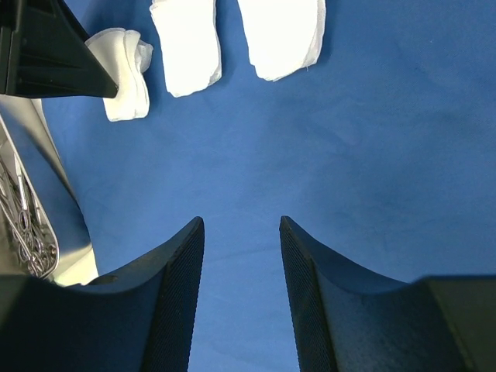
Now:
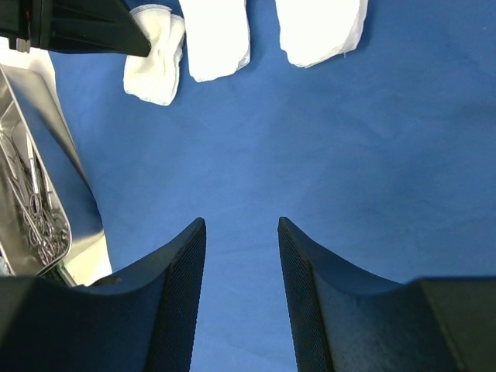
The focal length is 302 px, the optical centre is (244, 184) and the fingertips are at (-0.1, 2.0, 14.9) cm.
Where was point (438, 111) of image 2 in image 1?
[396, 119]
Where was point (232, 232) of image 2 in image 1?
[214, 240]
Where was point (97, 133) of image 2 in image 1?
[81, 149]
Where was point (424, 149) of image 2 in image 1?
[386, 155]
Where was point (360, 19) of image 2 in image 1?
[319, 36]
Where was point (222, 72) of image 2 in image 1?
[196, 87]
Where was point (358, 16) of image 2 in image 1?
[316, 33]
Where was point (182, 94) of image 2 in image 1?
[160, 109]
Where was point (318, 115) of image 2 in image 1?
[290, 126]
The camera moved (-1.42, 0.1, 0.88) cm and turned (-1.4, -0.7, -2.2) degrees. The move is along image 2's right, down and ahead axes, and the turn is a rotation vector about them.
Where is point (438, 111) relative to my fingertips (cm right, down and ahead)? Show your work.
Match in image 1: (396, 119)
Lens distortion: small
Without the rotation = (396, 119) rotated by (1.4, 0.7, 2.2) degrees = (404, 117)
Disparity in x = 404 − 438 = -34 px
Pixels from centre = 404 − 244 = 160 px
Depth = (focal length × move right − pixels from centre × move ahead) / disparity = (302 × (-1.42) − 160 × 0.88) / (-34) = (-428.84 − 140.8) / (-34) = -569.64 / (-34) = 16.8 cm
Right of the camera ≈ 11.0 cm
Down from the camera ≈ -4.1 cm
Offset = (right, down, depth) − fingertips = (11.0, -4.1, 16.8) − (-0.1, 2.0, 14.9) = (11.1, -6.1, 1.9) cm
Would the fingertips close on that exact spot? no
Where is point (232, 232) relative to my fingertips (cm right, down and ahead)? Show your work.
Match in image 1: (214, 240)
Lens distortion: small
Without the rotation = (214, 240) rotated by (1.4, 0.7, 2.2) degrees = (216, 231)
Disparity in x = 216 − 232 = -16 px
Pixels from centre = 216 − 244 = -28 px
Depth = (focal length × move right − pixels from centre × move ahead) / disparity = (302 × (-1.42) − (-28) × 0.88) / (-16) = (-428.84 − (-24.64)) / (-16) = -404.2 / (-16) = 25.3 cm
Right of the camera = (x − centre x) × depth / focal length = (232 − 244) × 25.3 / 302 = -1.0 cm
Down from the camera = (y − centre y) × depth / focal length = (232 − 184) × 25.3 / 302 = 4.0 cm
Offset = (right, down, depth) − fingertips = (-1.0, 4.0, 25.3) − (-0.1, 2.0, 14.9) = (-0.9, 2.0, 10.4) cm
Would the fingertips close on that exact spot? no
